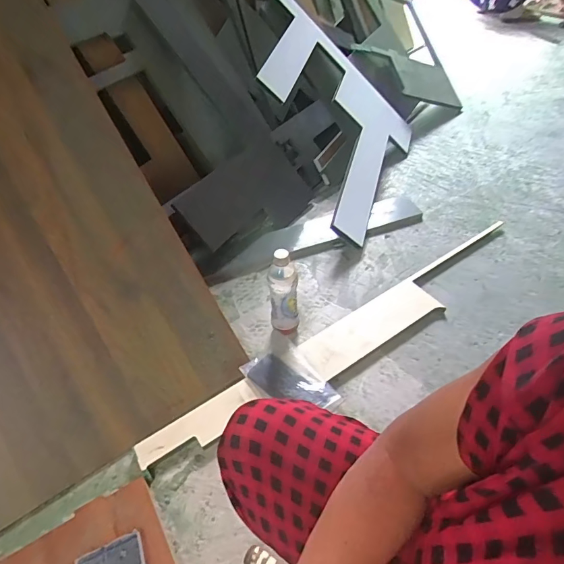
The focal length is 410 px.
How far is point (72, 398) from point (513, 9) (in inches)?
107.22

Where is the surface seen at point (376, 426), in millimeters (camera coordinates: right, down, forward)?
(181, 277, 785)

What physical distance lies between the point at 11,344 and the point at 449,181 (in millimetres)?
1267

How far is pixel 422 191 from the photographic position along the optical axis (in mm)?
1303

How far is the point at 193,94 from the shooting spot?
116.9cm

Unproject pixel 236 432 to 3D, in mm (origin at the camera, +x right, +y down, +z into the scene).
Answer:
(-48, 159, 434)

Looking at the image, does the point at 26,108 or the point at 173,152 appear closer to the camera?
the point at 26,108

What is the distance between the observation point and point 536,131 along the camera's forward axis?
1.547m

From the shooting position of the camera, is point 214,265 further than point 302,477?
Yes

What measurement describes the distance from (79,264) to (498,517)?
808mm

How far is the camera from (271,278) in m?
0.830

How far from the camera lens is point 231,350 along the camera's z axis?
872 mm

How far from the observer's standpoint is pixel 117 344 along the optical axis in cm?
81.5

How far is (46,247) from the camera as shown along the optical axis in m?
0.809

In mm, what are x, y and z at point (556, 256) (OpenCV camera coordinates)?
(723, -67, 1080)

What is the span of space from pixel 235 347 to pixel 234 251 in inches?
13.55

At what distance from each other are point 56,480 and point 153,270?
41.6 centimetres

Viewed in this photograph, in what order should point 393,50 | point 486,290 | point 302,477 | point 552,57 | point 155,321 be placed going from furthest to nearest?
point 552,57, point 393,50, point 486,290, point 155,321, point 302,477

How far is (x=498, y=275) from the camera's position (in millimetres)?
1032

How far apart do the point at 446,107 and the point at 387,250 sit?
93.1cm

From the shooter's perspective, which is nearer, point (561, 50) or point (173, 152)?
point (173, 152)

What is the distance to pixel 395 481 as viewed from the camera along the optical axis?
36.6 cm

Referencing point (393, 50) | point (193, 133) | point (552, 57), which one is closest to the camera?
point (193, 133)
